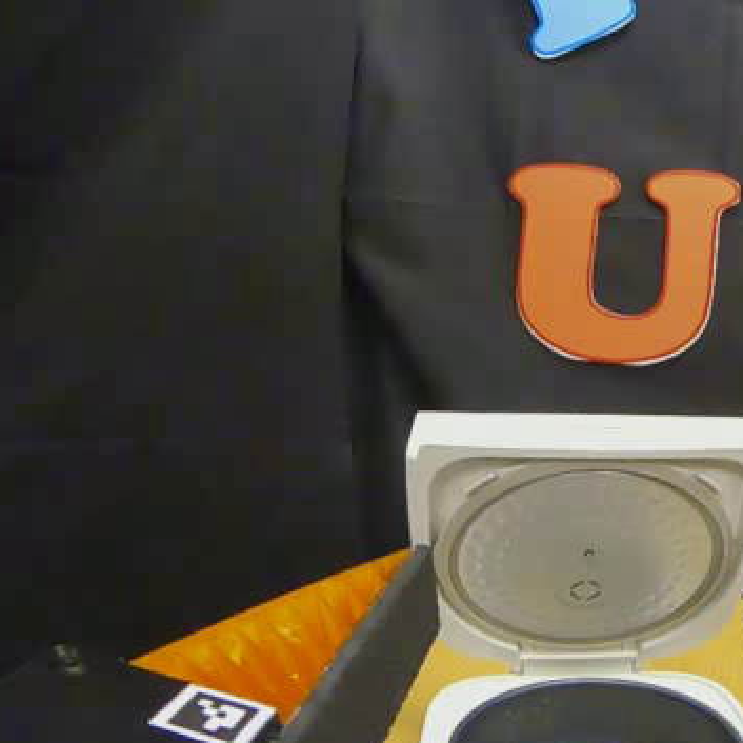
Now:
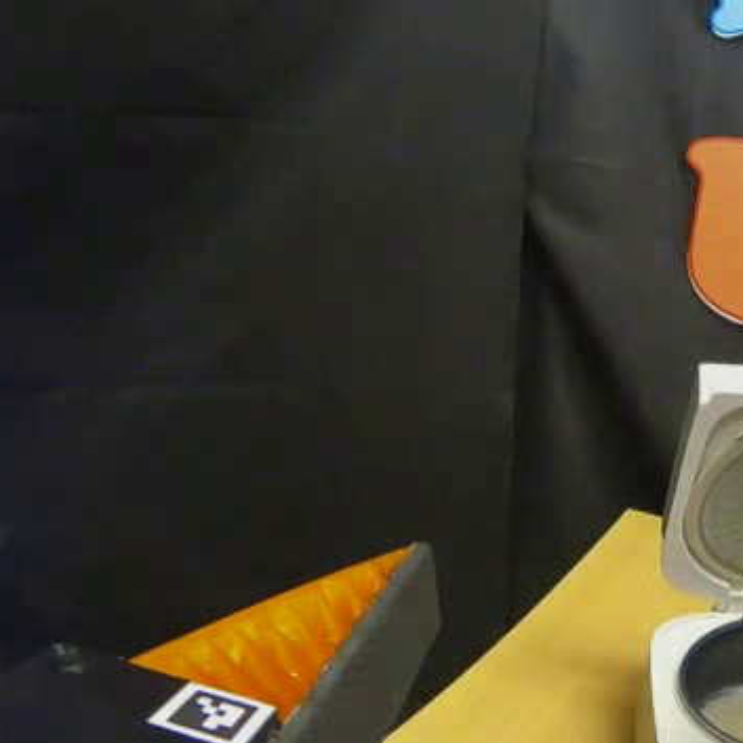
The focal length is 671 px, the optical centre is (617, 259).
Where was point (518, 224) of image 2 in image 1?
[338, 266]
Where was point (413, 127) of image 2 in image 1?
[219, 172]
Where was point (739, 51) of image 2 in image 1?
[561, 71]
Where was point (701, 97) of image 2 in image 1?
[524, 123]
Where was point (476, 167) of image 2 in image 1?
[291, 210]
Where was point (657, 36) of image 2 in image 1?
[478, 63]
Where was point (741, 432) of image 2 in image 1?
[470, 487]
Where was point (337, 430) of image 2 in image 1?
[169, 486]
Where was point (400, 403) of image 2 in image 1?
[232, 456]
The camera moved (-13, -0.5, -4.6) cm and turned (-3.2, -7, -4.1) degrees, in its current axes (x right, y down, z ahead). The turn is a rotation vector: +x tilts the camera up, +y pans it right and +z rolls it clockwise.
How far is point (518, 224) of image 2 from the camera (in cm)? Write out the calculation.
Match in image 1: (338, 266)
Lens distortion: too large to triangulate
Depth ≈ 99.3 cm
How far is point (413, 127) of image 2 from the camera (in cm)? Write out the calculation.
Match in image 1: (219, 172)
Lens distortion: too large to triangulate
Depth ≈ 80.3 cm
